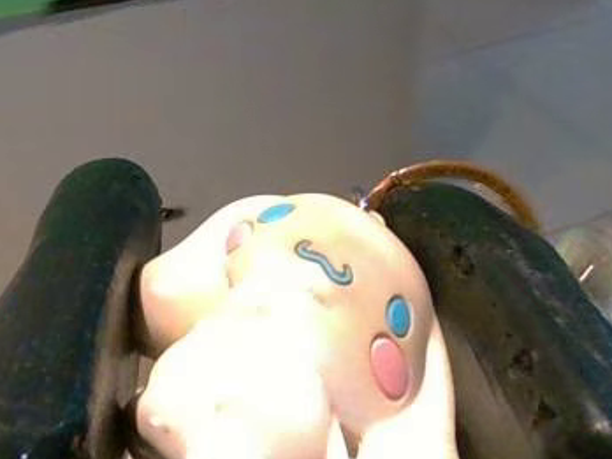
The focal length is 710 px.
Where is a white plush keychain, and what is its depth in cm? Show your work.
Pixel: (294, 343)
Endpoints: (148, 383), (451, 383)
Size in the image = 451 − 148 = 303 px
True size ≈ 3.2 cm
Depth = focal length × true size / size in the image = 710 × 3.2 / 303 = 7.5 cm
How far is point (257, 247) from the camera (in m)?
0.080
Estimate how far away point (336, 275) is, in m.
0.075
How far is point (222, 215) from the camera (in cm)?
8.7
